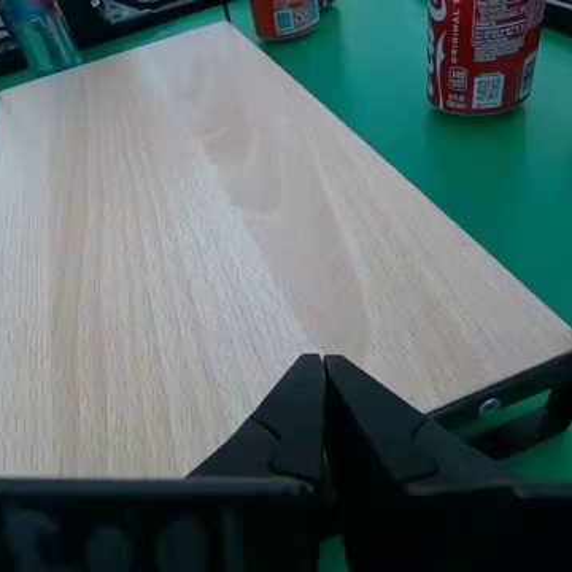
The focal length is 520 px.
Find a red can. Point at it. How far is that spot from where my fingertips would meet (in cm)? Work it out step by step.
Where the fingertips would meet: pixel (326, 378), depth ≈ 10.9 cm
Red can: pixel (482, 30), depth ≈ 29.1 cm
Ahead = object depth - fingertip depth = 29.1 - 10.9 = 18.2 cm
Right of the fingertips ≈ 10.7 cm
Down from the fingertips ≈ -16.6 cm
Distance = sqrt(ahead^2 + right^2 + down^2) = sqrt(18.2^2 + 10.7^2 + (-16.6)^2) = 26.9 cm
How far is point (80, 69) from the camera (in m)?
0.42
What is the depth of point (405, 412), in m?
0.08
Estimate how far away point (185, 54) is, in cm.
39.2
